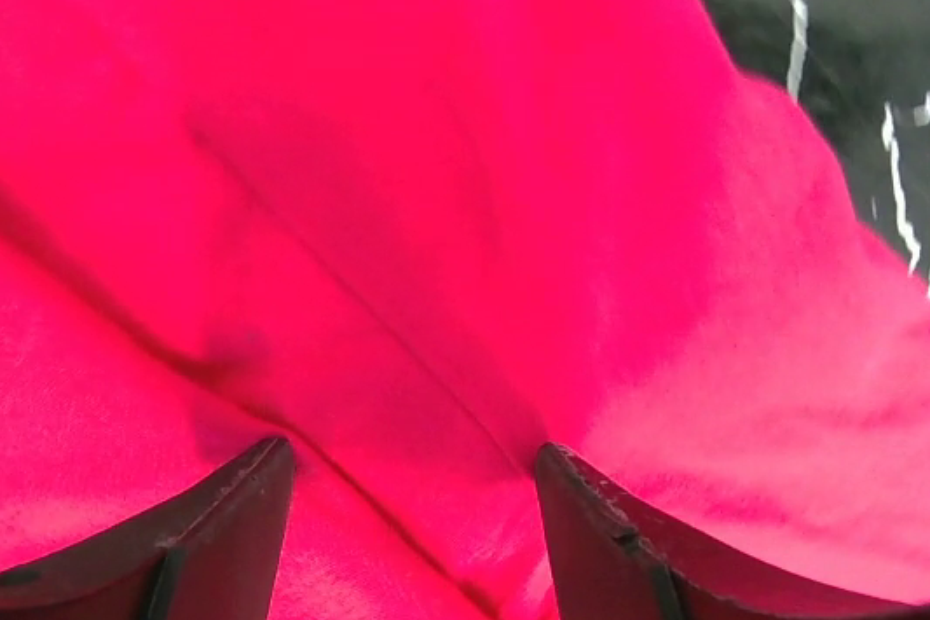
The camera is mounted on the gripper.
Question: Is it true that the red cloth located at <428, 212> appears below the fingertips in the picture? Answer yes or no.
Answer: no

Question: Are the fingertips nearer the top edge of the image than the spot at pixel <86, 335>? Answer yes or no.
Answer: no

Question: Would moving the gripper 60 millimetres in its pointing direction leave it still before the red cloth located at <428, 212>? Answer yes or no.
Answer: no

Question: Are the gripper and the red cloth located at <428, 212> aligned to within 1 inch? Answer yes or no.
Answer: no

